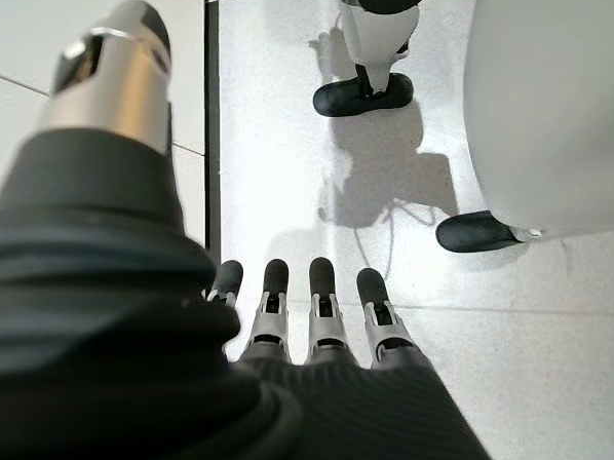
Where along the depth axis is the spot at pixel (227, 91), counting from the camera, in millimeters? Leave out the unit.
673
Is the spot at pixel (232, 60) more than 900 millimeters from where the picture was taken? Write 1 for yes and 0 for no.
0
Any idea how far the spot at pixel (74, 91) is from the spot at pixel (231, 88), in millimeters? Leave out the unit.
683
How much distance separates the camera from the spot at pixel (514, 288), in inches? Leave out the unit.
22.8
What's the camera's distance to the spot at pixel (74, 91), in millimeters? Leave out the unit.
59
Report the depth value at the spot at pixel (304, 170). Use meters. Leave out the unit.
0.633
